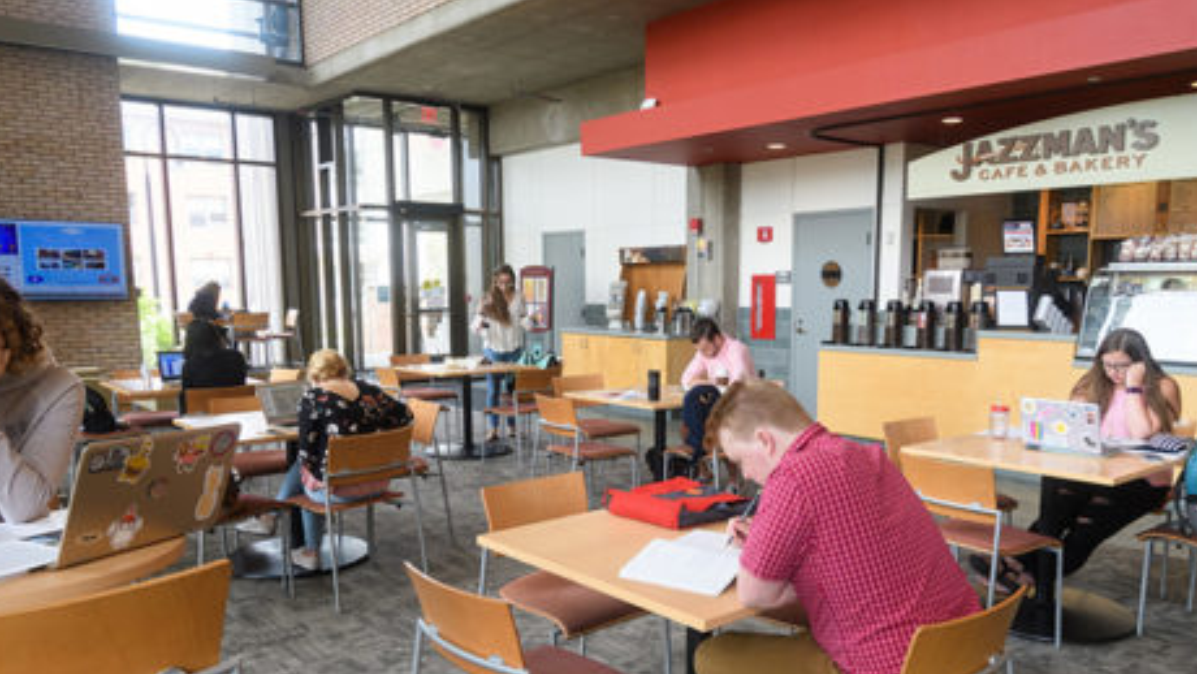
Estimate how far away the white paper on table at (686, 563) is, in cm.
254.1
